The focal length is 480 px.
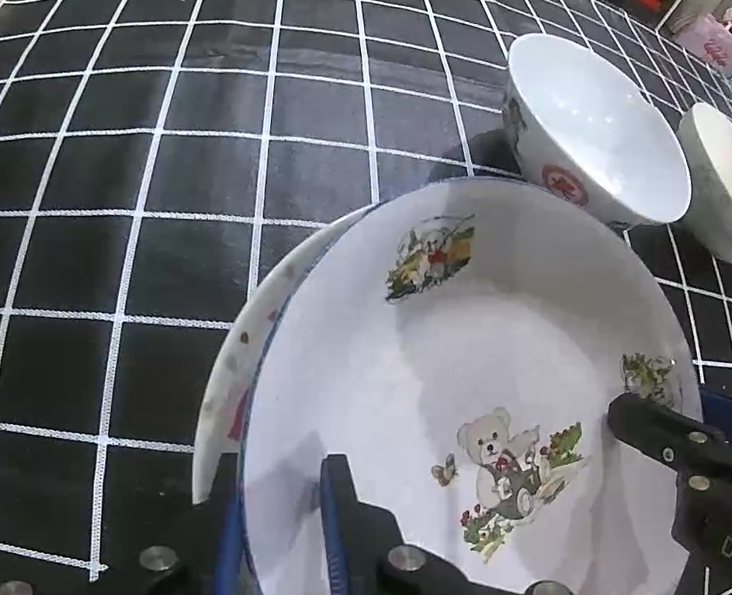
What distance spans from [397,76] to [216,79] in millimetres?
102

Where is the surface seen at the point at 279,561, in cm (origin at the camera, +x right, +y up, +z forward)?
(-1.8, -6.0, 9.6)

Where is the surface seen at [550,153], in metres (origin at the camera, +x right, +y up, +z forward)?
(0.081, 0.063, 0.191)

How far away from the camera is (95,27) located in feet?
0.757

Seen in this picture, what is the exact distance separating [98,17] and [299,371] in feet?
0.902

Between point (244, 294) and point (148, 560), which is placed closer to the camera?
point (148, 560)

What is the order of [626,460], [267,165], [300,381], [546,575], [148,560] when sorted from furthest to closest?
[267,165]
[626,460]
[546,575]
[300,381]
[148,560]

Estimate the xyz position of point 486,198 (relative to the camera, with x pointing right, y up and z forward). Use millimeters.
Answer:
(41, 33, 155)

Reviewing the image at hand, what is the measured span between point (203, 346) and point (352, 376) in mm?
68

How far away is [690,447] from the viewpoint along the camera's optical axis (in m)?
0.131

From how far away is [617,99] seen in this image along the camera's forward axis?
23.9 centimetres

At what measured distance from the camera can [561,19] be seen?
1.180ft

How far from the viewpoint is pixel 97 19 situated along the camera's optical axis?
23.4 centimetres

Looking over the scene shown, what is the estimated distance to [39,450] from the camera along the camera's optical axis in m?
0.142

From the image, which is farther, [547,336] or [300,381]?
[547,336]

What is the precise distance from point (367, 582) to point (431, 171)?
0.661 feet

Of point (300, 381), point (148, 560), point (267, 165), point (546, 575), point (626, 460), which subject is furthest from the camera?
point (267, 165)

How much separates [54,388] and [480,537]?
16.5 centimetres

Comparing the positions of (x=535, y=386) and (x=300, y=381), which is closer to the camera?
(x=300, y=381)

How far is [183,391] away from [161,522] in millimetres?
50

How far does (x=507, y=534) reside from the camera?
146 millimetres

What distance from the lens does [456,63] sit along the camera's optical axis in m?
0.282

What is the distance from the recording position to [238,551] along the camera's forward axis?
3.07 inches
